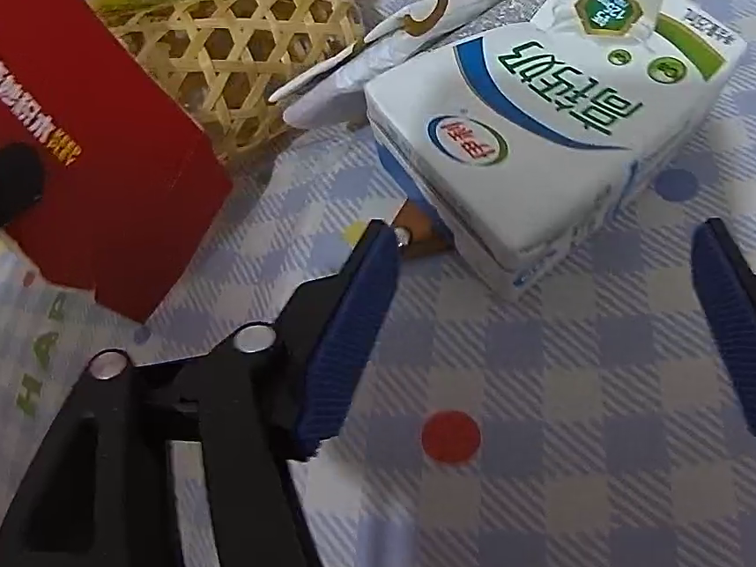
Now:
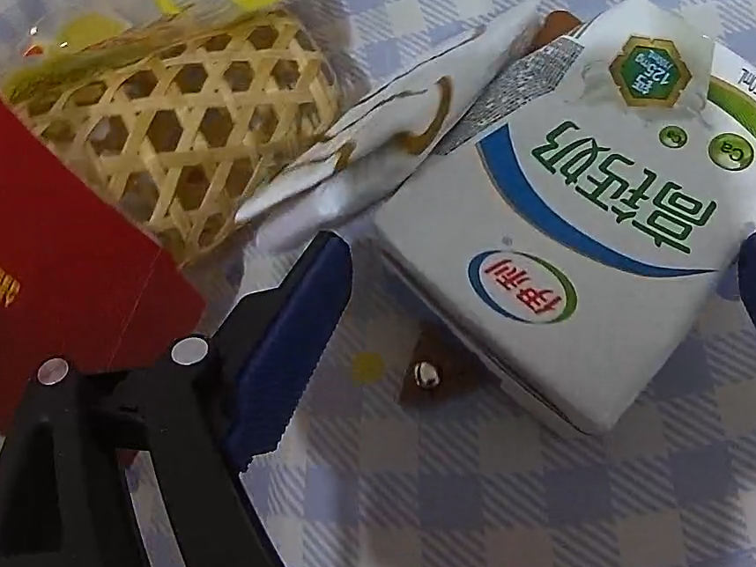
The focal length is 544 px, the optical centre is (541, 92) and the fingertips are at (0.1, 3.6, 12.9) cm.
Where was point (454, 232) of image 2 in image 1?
[421, 98]
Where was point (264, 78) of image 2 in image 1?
[303, 12]
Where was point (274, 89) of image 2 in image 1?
[310, 21]
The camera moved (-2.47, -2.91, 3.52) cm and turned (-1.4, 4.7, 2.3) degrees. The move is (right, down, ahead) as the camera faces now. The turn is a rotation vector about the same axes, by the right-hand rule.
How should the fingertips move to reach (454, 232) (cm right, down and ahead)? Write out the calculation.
In image 1: (421, 98)
Lens distortion: small
Corrected for the turn = (421, 98) rotated by (1.4, -4.7, -2.3) degrees = (373, 91)
Parallax in y = 91 - 232 = -141 px
Pixels from centre = 91 - 92 = -1 px
Depth = (focal length * move down - pixels from centre * move ahead) / parallax = (544 * (-2.91) - (-1) * 3.52) / (-141) = (-1583.04 - (-3.52)) / (-141) = -1579.52 / (-141) = 11.2 cm
Right of the camera: about -1.9 cm
Down from the camera: about 3.0 cm
Offset = (right, down, depth) - fingertips = (-1.9, 3.0, 11.2) - (0.1, 3.6, 12.9) = (-2.0, -0.6, -1.7) cm
Between the fingers? maybe
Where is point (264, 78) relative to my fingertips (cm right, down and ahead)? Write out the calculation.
In image 1: (303, 12)
Lens distortion: too large to triangulate
Estimated depth: about 16.4 cm
Right of the camera: about -9.2 cm
Down from the camera: about -0.5 cm
Offset = (right, down, depth) - fingertips = (-9.2, -0.5, 16.4) - (0.1, 3.6, 12.9) = (-9.3, -4.1, 3.5) cm
Between the fingers? no
